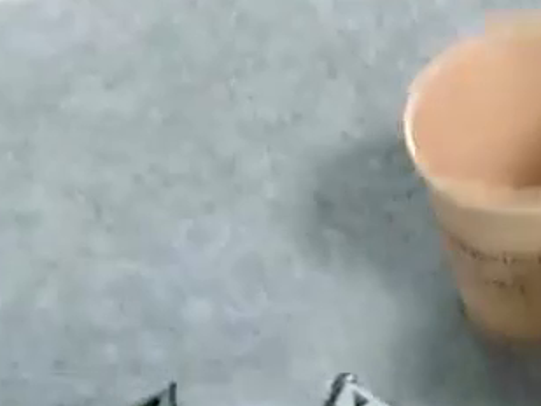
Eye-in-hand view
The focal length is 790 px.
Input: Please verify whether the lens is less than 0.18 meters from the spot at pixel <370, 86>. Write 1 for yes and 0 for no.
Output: 0
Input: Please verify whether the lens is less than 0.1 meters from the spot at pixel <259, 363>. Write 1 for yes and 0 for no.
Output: 0
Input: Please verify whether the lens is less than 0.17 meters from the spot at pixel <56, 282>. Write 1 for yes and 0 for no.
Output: 0
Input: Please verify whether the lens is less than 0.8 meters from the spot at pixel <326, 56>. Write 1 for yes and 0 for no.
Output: 1
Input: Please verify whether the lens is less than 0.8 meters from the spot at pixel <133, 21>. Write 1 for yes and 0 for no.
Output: 1
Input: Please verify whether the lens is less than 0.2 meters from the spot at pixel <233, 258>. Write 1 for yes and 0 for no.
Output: 0
